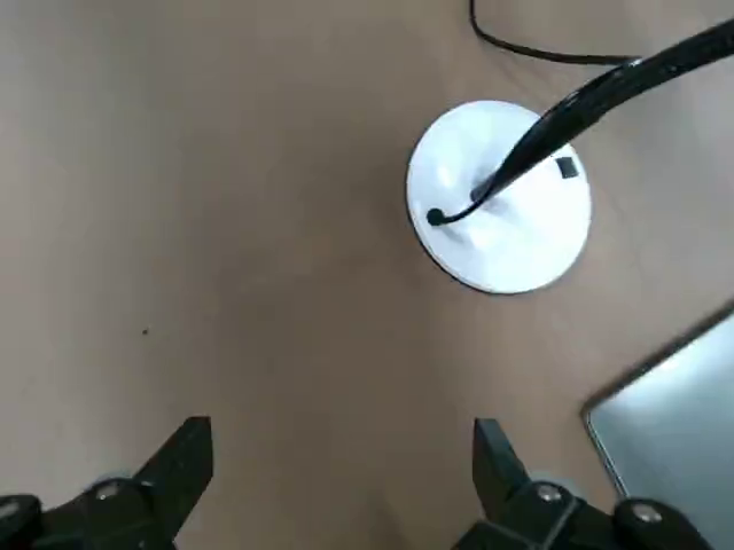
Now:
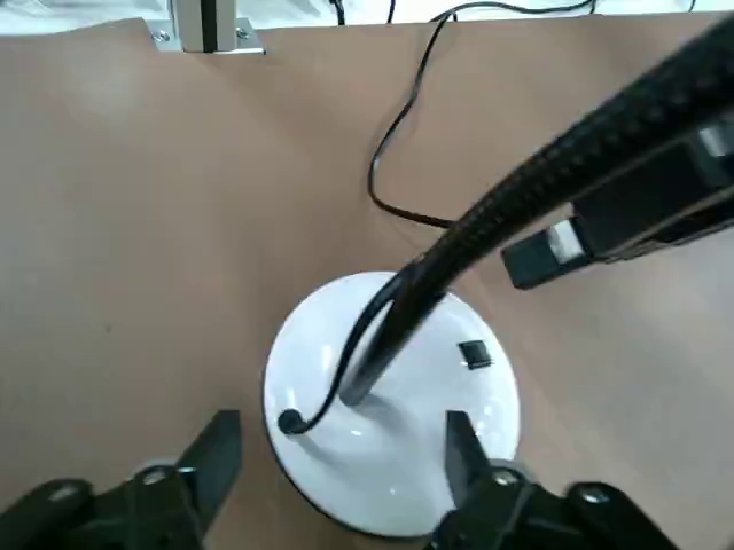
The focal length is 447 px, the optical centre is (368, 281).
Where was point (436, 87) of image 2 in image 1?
out of view
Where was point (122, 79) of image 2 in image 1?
out of view
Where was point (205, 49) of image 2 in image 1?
out of view
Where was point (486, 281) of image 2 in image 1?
hidden
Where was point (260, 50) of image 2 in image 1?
out of view
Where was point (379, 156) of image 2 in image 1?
out of view
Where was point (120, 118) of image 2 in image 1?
out of view
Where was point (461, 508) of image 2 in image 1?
on the gripper
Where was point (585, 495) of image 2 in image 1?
on the gripper
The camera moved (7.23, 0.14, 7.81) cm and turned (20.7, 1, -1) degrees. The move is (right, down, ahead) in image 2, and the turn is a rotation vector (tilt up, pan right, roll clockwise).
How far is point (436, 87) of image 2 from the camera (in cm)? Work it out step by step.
In image 1: out of view, so can't triangulate
Depth by eye ≈ 39.5 cm
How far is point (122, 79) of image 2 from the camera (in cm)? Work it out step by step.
In image 1: out of view, so can't triangulate
Depth by eye ≈ 30.5 cm
